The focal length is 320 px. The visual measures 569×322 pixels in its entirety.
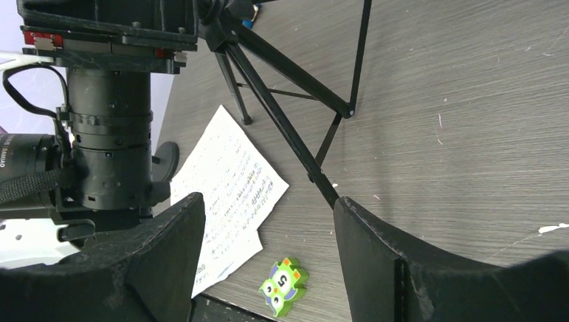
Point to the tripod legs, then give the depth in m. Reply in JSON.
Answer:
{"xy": [290, 70], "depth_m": 0.346}

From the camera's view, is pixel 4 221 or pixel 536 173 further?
pixel 536 173

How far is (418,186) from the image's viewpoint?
361 millimetres

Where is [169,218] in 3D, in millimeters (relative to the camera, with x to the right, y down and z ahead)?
(-39, 19, 107)

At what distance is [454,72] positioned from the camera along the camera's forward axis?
37.1 centimetres

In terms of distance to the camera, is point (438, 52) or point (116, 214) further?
point (438, 52)

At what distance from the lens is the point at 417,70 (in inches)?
15.83

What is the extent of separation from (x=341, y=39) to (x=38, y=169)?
0.437 metres

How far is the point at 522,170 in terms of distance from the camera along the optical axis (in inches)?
11.87

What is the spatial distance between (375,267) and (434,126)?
0.322m

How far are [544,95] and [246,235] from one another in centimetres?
41.6

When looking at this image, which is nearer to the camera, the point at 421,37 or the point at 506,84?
the point at 506,84

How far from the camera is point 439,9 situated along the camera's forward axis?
0.405 metres

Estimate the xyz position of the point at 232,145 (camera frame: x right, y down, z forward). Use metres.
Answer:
(-0.100, -0.030, 0.613)

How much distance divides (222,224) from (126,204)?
339mm

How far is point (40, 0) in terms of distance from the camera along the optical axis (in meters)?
0.167

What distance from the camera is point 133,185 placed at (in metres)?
0.241

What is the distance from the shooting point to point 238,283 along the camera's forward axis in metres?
0.504
